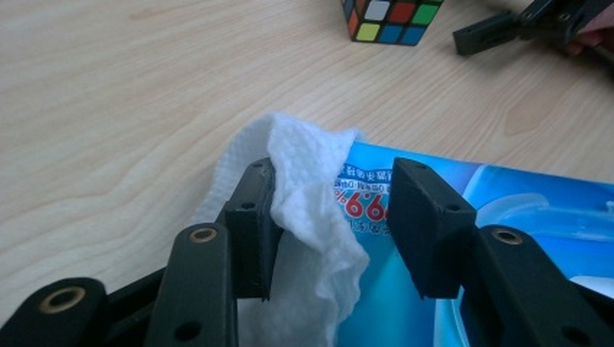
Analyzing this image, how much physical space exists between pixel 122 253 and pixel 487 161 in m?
0.22

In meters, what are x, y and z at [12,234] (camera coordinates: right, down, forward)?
(-0.133, 0.028, 0.141)

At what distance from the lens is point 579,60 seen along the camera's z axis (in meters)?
0.29

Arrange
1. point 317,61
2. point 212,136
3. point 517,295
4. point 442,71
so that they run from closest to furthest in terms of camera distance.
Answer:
point 517,295, point 212,136, point 317,61, point 442,71

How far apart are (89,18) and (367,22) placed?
188 millimetres

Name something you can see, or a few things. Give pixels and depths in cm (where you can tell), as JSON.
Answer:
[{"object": "blue wipes pack", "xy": [522, 210]}, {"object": "white wet wipe", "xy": [304, 166], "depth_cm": 9.8}]

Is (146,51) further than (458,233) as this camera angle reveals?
Yes

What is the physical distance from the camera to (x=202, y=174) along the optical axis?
170 millimetres

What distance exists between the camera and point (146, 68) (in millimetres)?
195

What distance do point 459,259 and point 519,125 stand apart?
0.683 feet

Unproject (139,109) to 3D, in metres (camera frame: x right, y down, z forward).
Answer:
(-0.097, -0.038, 0.182)

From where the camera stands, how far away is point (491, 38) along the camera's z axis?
9.33 inches

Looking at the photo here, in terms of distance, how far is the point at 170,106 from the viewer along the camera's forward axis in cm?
18.6

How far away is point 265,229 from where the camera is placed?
8.0 centimetres

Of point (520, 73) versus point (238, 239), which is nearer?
point (238, 239)

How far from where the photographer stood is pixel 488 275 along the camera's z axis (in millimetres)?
61

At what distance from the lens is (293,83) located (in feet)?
0.69

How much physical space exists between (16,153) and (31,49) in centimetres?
7.2
